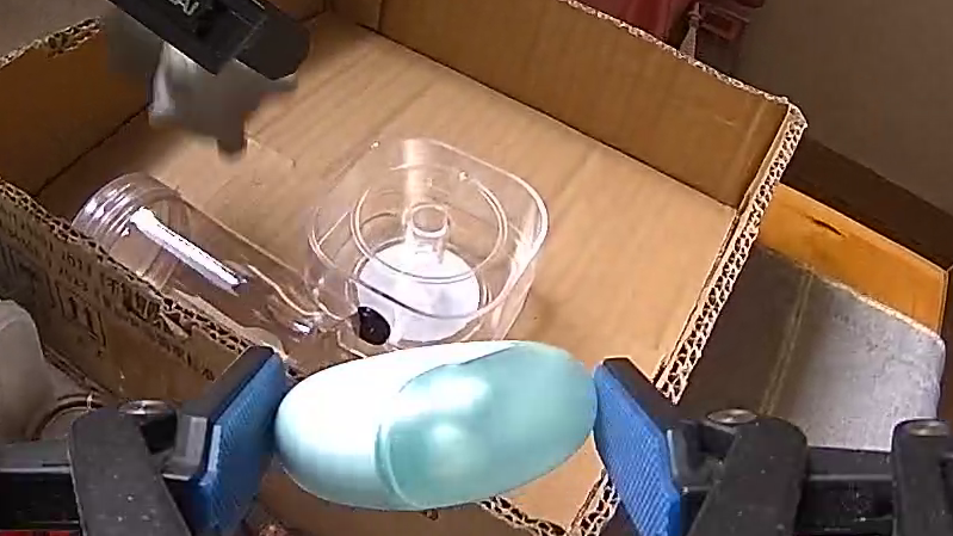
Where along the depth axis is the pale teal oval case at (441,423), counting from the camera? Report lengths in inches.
4.6
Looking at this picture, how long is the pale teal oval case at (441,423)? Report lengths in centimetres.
4.6
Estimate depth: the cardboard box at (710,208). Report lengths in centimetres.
40.9
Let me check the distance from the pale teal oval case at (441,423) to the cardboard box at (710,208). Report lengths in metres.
0.320
